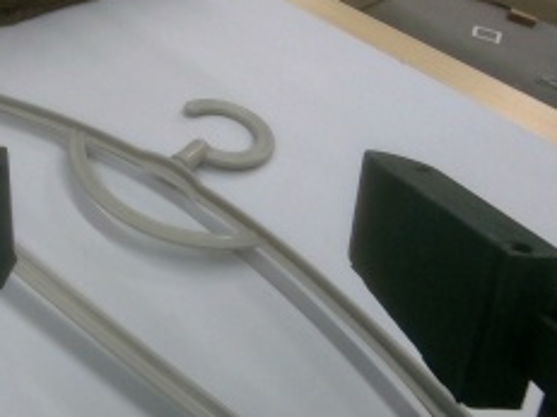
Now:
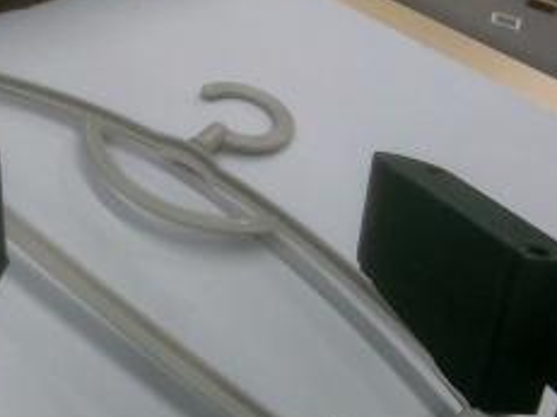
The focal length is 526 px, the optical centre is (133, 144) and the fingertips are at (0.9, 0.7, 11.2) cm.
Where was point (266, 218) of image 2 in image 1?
[246, 233]
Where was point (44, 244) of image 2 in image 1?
[27, 260]
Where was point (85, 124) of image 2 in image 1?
[70, 140]
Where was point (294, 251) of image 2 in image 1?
[273, 266]
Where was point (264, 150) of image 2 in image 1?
[244, 166]
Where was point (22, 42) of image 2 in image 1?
[9, 59]
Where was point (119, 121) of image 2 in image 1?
[103, 138]
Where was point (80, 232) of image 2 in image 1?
[64, 248]
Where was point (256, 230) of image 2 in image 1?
[236, 245]
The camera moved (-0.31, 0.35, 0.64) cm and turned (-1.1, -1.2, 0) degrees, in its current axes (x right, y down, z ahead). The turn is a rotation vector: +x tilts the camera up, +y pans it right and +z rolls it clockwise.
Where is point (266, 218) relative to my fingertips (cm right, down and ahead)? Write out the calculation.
Same point in image 1: (246, 233)
Lens distortion: small
With the camera's turn undone = (246, 233) rotated by (1.1, 1.2, 0) degrees = (257, 223)
Shift in x = 257 − 266 = -9 px, too small to triangulate
Depth by eye ≈ 24.5 cm
Right of the camera = (x − centre x) × depth ÷ focal length = (266 − 133) × 24.5 ÷ 526 = 6.2 cm
Down from the camera = (y − centre y) × depth ÷ focal length = (218 − 144) × 24.5 ÷ 526 = 3.4 cm
Offset = (right, down, depth) − fingertips = (6.2, 3.4, 24.5) − (0.9, 0.7, 11.2) = (5.3, 2.7, 13.3) cm
Is that point where the fingertips would close? no
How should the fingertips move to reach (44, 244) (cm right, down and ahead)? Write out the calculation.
Same point in image 1: (27, 260)
Lens distortion: small
With the camera's turn undone = (27, 260) rotated by (1.1, 1.2, 0) degrees = (39, 249)
Shift in x = 39 − 44 = -5 px, too small to triangulate
Depth by eye ≈ 23.5 cm
Right of the camera = (x − centre x) × depth ÷ focal length = (44 − 133) × 23.5 ÷ 526 = -4.0 cm
Down from the camera = (y − centre y) × depth ÷ focal length = (244 − 144) × 23.5 ÷ 526 = 4.5 cm
Offset = (right, down, depth) − fingertips = (-4.0, 4.5, 23.5) − (0.9, 0.7, 11.2) = (-4.9, 3.8, 12.3) cm
Is that point where the fingertips would close? no
